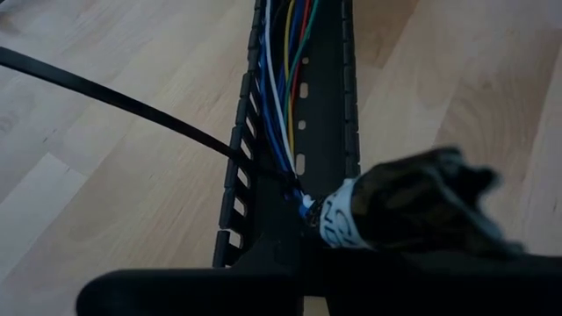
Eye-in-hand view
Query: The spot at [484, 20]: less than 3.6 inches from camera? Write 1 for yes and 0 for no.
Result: 0
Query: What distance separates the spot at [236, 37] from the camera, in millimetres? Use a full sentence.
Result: Seen from the camera, the spot at [236, 37] lies at a depth of 206 millimetres.
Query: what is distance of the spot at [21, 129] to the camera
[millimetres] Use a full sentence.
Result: The estimated depth of the spot at [21, 129] from the camera is 198 millimetres.
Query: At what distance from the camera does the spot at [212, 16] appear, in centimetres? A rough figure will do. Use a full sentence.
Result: The spot at [212, 16] has a depth from the camera of 22 centimetres.
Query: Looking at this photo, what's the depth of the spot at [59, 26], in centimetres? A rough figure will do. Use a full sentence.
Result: The estimated depth of the spot at [59, 26] from the camera is 24 centimetres.
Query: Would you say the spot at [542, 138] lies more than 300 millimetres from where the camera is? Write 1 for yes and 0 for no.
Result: 0
